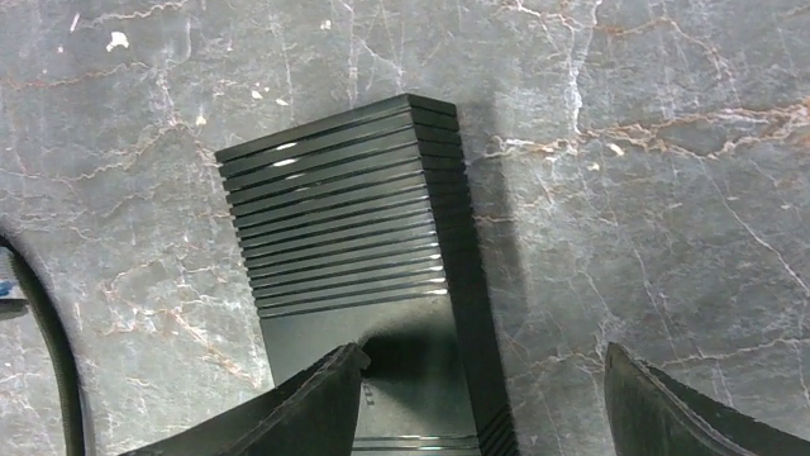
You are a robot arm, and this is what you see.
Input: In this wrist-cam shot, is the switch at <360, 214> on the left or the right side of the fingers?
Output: left
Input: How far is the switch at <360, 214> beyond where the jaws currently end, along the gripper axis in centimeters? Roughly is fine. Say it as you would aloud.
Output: three centimetres
